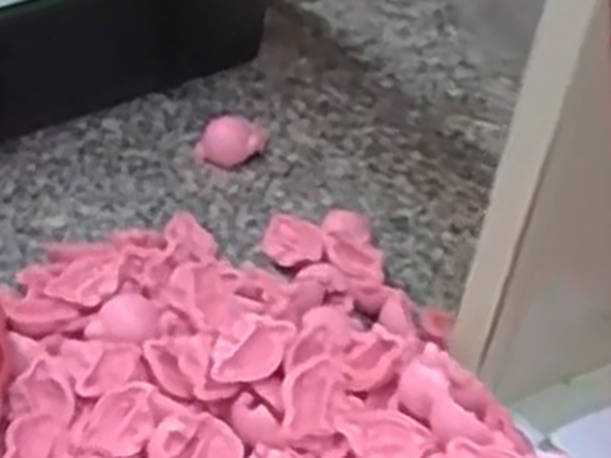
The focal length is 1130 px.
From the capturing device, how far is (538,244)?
44.7 centimetres

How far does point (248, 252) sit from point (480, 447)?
222 mm

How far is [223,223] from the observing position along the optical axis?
61.7 centimetres

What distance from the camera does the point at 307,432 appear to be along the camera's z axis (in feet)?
1.468

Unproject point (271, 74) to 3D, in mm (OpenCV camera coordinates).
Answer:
(-23, -98, 735)

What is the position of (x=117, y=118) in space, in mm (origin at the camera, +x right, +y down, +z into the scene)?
(-114, -68, 686)

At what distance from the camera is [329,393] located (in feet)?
1.510

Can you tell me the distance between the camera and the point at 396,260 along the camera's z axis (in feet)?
1.979

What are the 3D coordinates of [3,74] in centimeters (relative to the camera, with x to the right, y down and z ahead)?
(-16.6, -8.6, 61.3)

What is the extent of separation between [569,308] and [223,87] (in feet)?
0.983

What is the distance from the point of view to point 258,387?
467 millimetres

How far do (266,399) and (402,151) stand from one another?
0.843 ft

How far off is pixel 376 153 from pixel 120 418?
0.935 feet

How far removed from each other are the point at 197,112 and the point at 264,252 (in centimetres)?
14.3

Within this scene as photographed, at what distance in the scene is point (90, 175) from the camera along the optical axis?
25.14 inches

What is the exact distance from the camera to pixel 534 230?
1.445ft

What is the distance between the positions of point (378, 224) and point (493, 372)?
159 millimetres

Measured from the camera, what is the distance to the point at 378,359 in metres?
0.480
